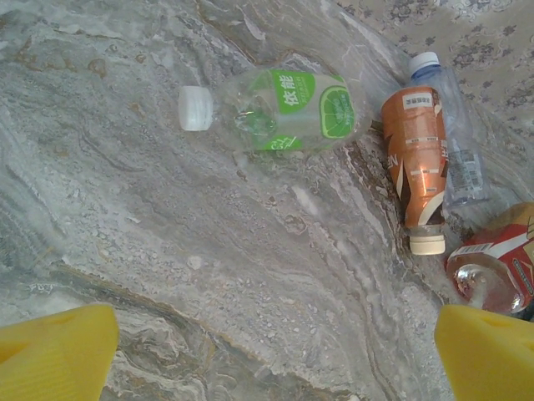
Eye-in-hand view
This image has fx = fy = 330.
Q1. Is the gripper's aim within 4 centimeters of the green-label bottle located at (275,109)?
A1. yes

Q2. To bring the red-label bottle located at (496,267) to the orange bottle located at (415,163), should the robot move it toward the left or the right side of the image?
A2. left

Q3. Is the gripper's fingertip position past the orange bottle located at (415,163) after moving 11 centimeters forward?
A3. no

